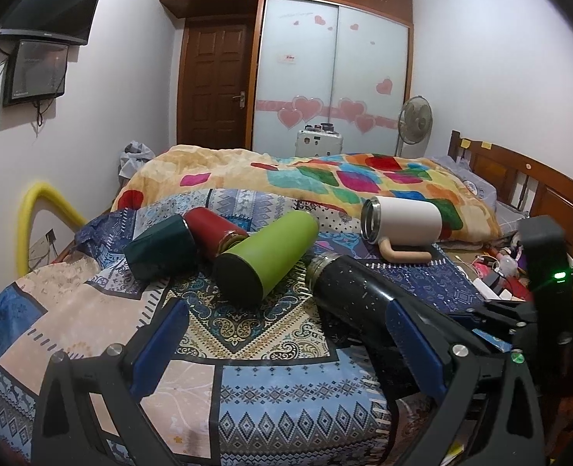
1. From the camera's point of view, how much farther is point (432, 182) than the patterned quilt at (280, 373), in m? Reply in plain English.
The additional distance from the camera to point (432, 182), beyond the patterned quilt at (280, 373), is 0.744 metres.
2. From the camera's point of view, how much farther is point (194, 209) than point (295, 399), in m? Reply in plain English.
The additional distance from the camera to point (194, 209), beyond point (295, 399), is 0.184 metres.
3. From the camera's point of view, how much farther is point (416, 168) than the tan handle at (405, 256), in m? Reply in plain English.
The additional distance from the camera to point (416, 168), beyond the tan handle at (405, 256), is 0.713 metres.
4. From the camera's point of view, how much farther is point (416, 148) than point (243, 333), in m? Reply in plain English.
The additional distance from the camera to point (416, 148), beyond point (243, 333), is 1.698 metres.
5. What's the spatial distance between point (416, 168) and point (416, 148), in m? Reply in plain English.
The straight-line distance between point (416, 168) and point (416, 148) is 1.134 metres.
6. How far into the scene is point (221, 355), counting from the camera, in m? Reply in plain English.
From the lens, point (221, 355) is about 0.189 metres away.
